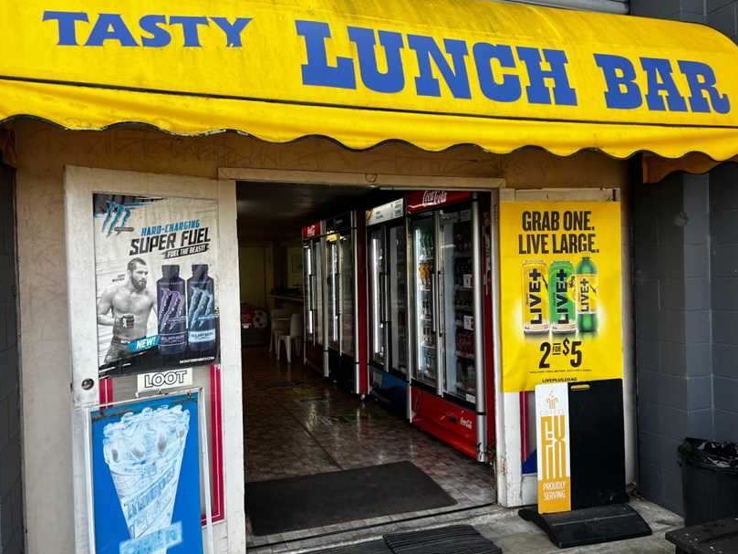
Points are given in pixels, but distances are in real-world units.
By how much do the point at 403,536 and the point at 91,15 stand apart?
11.4 ft

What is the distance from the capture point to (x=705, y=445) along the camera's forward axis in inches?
165

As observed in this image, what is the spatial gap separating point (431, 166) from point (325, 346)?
18.3 ft

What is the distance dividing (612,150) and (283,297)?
33.4ft

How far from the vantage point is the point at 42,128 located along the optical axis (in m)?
3.36

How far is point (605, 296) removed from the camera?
15.0 feet

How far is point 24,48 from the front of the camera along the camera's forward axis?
2.56 m

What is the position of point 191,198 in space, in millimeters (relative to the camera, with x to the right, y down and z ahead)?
(-1028, -454, 3647)

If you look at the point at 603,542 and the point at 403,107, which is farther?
the point at 603,542

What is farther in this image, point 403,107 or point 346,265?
point 346,265

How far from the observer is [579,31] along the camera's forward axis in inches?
146

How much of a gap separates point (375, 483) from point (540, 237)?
7.76 feet

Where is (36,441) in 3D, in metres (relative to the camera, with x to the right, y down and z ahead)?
(-1.77, 0.88, 3.38)

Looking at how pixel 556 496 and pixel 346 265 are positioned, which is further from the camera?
pixel 346 265

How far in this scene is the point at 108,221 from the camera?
3410 millimetres

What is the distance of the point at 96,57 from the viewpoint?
105 inches

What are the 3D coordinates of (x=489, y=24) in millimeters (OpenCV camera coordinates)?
(681, -1429, 3551)

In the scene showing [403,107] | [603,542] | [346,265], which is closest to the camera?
[403,107]

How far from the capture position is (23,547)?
10.9 feet

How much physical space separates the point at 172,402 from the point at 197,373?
280 millimetres

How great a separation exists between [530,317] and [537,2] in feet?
7.54

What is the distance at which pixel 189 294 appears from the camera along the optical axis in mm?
3630

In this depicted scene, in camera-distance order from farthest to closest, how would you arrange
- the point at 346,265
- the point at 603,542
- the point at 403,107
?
the point at 346,265 > the point at 603,542 > the point at 403,107
